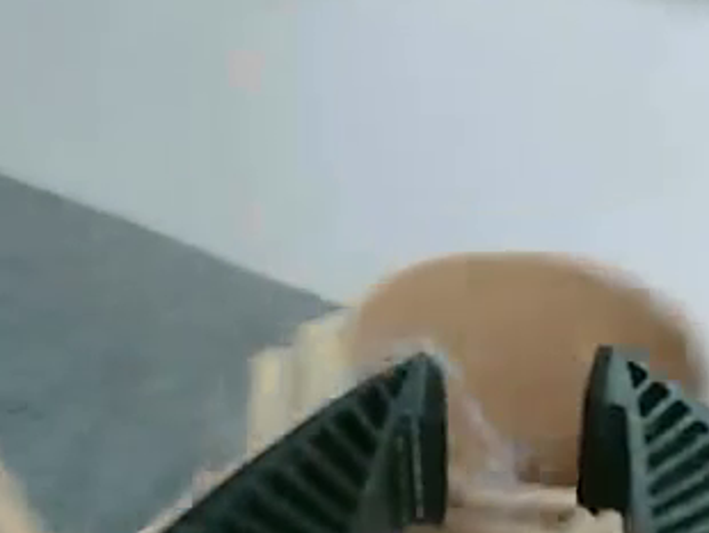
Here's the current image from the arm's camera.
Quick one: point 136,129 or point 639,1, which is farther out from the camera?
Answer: It's point 136,129.
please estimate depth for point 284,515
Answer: 10.0 cm, roughly.
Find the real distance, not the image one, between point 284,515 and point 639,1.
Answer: roughly 38.9 cm
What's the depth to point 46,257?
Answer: The camera is 59.3 cm from point 46,257.
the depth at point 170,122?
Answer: About 60.5 cm from the camera.
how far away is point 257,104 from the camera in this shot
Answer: The camera is 57.0 cm from point 257,104.
